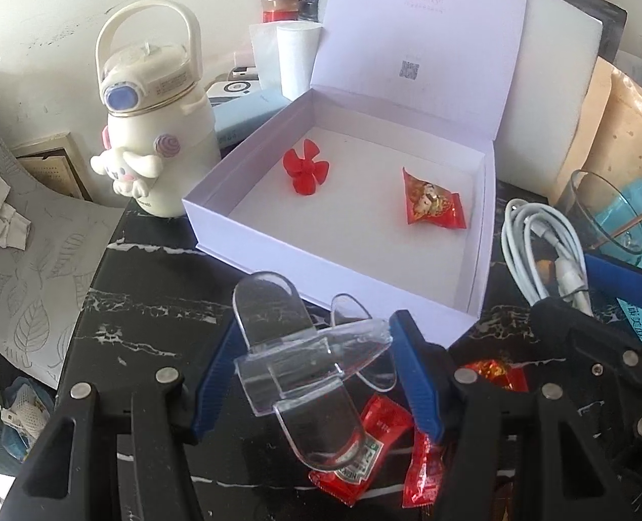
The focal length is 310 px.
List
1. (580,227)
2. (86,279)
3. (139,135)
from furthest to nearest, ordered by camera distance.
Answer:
(86,279)
(139,135)
(580,227)

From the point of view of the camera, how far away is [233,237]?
0.217 metres

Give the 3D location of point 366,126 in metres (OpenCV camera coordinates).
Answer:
(0.054, -0.158, 0.340)

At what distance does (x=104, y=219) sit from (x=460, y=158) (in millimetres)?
772

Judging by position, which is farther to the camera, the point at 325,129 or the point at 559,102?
the point at 325,129

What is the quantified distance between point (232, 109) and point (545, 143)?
39.1cm

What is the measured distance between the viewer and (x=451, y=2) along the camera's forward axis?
22.1 centimetres

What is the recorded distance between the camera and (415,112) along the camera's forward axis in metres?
0.301

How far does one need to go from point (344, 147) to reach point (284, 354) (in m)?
0.303

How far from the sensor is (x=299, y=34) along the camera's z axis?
0.284 meters

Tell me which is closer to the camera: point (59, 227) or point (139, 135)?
point (139, 135)

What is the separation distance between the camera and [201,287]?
0.783ft

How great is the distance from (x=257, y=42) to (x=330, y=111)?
151mm

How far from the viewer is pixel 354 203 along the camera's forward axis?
29.3 centimetres

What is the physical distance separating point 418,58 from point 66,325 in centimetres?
75.4

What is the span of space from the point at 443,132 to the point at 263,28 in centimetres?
27.0

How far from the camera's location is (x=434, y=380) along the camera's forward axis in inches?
2.91

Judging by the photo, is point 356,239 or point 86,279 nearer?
point 356,239

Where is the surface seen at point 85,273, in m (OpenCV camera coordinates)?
(-0.523, 0.043, 0.547)

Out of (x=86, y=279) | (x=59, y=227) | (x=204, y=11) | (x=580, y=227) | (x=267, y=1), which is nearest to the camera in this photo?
(x=580, y=227)

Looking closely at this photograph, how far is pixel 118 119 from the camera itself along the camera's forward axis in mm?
182

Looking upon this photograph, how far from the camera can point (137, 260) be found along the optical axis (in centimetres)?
25.1

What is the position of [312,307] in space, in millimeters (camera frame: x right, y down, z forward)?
(-6, 36, 234)
